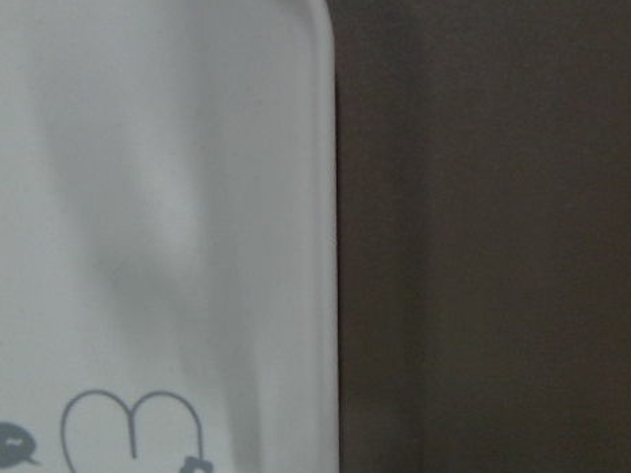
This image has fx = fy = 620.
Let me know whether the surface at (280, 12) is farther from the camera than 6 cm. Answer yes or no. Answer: Yes.
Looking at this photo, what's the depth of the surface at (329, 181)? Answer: It's 14.8 cm away.
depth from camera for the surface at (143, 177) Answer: About 15.3 cm from the camera.
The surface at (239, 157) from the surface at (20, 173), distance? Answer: About 5.7 cm, straight-line.
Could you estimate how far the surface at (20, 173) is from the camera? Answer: Its depth is about 15.6 cm.
